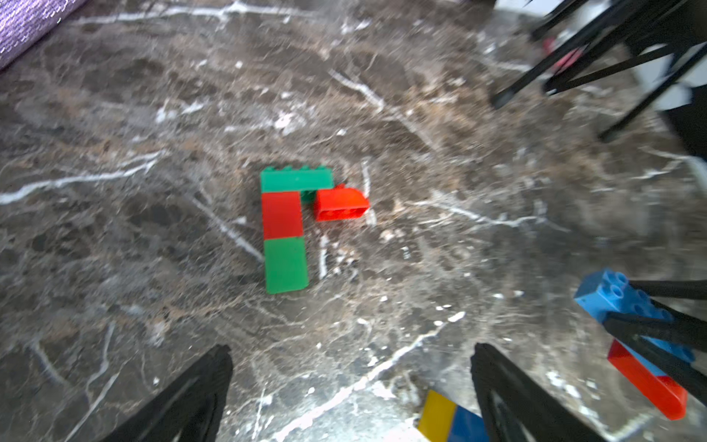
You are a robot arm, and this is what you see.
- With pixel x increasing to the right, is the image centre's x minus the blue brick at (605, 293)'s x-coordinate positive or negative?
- Negative
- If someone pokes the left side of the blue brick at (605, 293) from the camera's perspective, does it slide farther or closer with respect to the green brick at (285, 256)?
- Farther
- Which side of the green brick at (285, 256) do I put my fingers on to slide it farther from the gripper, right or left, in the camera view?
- Right
